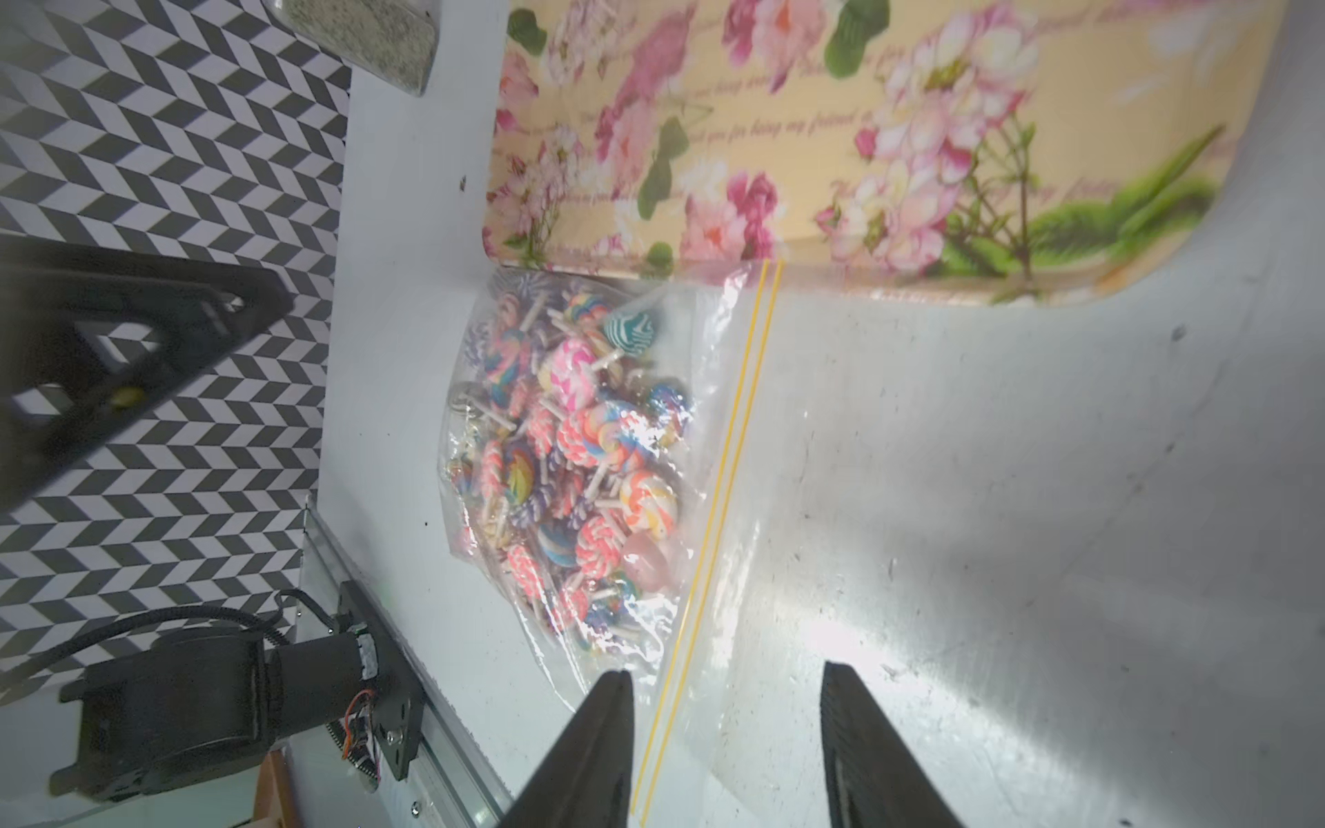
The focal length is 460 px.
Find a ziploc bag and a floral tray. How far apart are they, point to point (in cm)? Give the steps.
Ziploc bag: at (591, 395), depth ≈ 18.4 cm
Floral tray: at (945, 150), depth ≈ 12.1 cm
Difference in the image plane ≈ 11.9 cm
Depth difference = 18.4 - 12.1 = 6.3 cm
Distance = sqrt(difference in the image plane^2 + depth difference^2) = sqrt(11.9^2 + 6.3^2) = 13.5 cm
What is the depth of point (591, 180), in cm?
21.7
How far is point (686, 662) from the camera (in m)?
0.174
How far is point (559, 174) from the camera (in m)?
0.236
